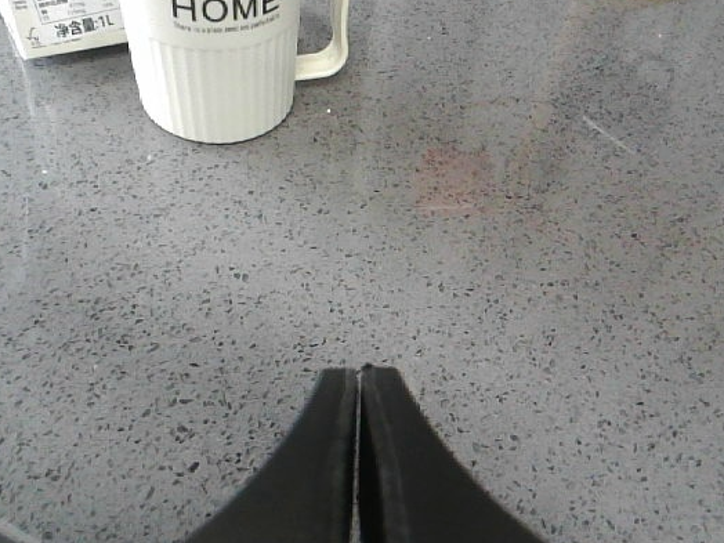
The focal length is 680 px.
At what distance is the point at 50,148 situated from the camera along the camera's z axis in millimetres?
312

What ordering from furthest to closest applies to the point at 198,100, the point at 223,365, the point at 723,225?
the point at 723,225, the point at 198,100, the point at 223,365

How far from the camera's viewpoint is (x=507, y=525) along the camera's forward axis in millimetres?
71

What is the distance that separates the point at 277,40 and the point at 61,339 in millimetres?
154

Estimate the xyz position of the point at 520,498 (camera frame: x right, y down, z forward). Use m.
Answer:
(0.053, 0.076, 0.234)

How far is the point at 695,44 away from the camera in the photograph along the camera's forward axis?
0.435m

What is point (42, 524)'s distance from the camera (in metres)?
0.213

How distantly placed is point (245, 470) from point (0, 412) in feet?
0.282

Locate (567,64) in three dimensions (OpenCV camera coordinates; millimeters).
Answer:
(123, -124, 407)

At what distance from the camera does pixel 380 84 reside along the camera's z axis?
1.222ft

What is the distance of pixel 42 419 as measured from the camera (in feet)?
0.767

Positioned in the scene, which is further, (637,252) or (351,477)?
(637,252)

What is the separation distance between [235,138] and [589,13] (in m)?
0.263

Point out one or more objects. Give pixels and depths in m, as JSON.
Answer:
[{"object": "cup", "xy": [220, 35], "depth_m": 0.280}]

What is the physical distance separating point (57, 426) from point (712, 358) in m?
0.251

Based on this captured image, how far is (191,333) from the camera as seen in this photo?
0.855ft

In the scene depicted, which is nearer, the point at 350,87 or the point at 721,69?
the point at 350,87

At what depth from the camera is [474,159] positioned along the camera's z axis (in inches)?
13.52
